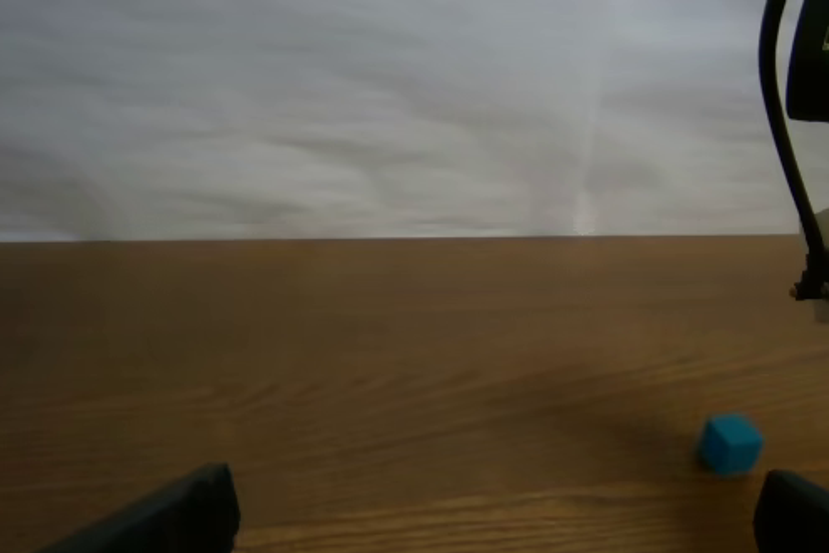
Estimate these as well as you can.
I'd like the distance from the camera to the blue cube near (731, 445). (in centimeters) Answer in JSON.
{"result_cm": 34.0}
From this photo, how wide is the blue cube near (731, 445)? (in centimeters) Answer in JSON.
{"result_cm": 3.9}
